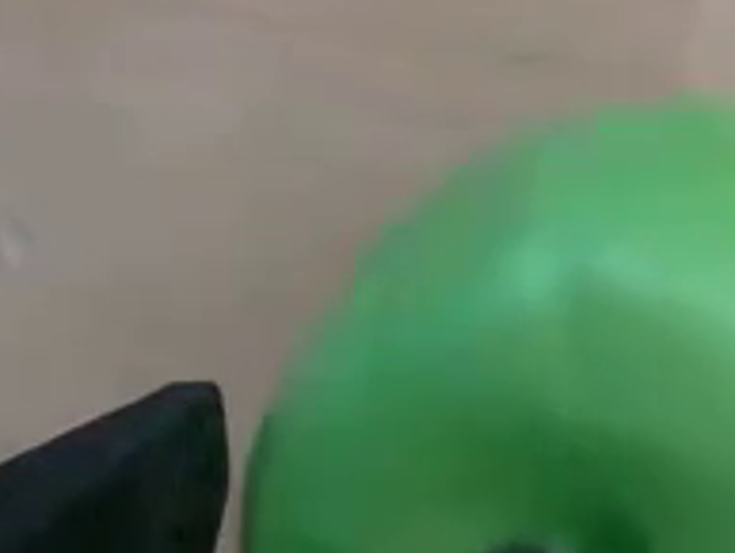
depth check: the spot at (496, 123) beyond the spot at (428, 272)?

yes

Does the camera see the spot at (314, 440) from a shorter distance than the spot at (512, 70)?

yes

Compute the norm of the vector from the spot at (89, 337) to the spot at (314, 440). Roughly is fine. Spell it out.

three inches

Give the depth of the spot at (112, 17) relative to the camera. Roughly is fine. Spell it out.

six inches

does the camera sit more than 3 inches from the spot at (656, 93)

yes

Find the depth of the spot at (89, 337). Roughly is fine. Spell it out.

six inches

